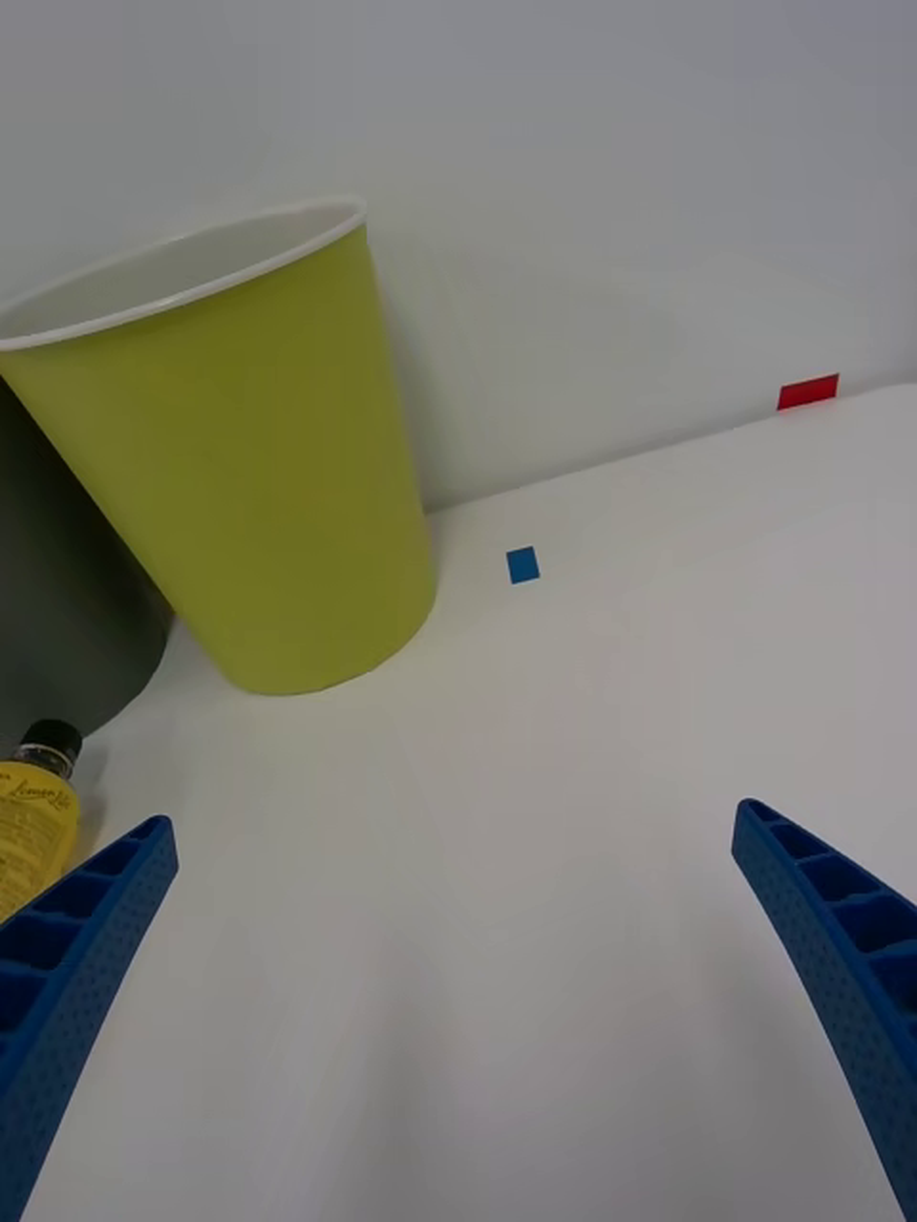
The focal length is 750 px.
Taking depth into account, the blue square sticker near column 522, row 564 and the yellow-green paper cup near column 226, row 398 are 23.1 cm apart.
